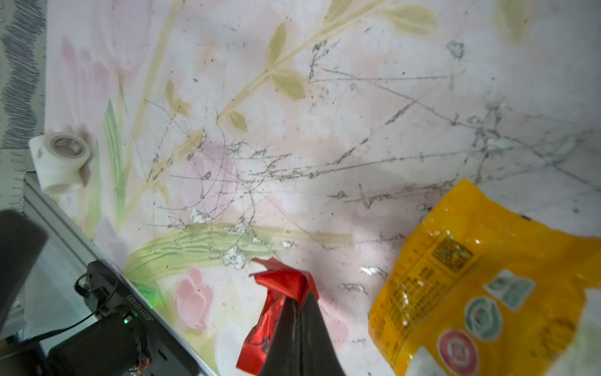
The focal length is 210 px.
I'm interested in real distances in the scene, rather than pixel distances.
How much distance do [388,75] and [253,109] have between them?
0.10 metres

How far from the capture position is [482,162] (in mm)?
112

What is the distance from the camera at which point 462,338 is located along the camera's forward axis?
3.25 inches

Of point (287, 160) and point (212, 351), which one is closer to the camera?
point (287, 160)

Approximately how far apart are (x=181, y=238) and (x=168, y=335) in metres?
0.11

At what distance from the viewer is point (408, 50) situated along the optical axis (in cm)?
11.8

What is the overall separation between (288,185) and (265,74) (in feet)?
0.25

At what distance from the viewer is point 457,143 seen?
4.52 inches

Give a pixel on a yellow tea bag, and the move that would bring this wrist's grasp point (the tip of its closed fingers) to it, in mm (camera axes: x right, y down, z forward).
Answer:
[471, 276], offset (72, -15, -8)

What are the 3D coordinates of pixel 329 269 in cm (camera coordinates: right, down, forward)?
(2.3, 5.7, 15.1)

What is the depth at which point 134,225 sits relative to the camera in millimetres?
234

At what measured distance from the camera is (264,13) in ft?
0.48

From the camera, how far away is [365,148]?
0.13 meters

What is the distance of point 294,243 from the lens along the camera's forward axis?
160mm

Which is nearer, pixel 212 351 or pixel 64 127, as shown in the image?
pixel 212 351

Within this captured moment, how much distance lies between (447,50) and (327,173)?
90mm

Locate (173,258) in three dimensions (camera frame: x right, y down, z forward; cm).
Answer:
(-12.6, 7.0, 21.5)

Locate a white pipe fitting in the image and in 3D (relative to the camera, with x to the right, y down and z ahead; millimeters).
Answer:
(60,159), at (-260, -26, 231)

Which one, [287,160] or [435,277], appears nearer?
[435,277]
